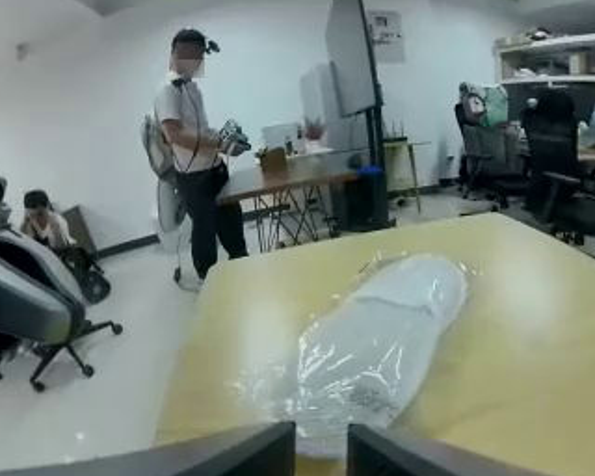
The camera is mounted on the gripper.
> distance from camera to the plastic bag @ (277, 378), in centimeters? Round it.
22 centimeters
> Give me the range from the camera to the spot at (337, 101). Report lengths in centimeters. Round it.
231 centimeters
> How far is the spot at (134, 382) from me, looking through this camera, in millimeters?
1256 millimeters
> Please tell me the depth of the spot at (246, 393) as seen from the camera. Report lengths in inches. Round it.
9 inches
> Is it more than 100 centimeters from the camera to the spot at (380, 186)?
yes
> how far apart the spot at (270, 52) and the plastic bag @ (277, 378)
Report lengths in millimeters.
3316 millimeters
